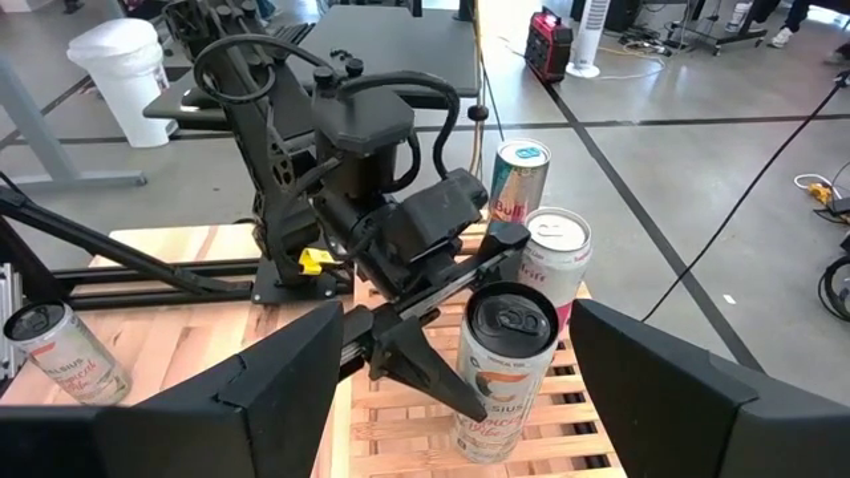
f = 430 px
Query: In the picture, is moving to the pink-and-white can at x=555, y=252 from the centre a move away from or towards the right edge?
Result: towards
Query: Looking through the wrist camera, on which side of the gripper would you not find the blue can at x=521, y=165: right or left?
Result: left
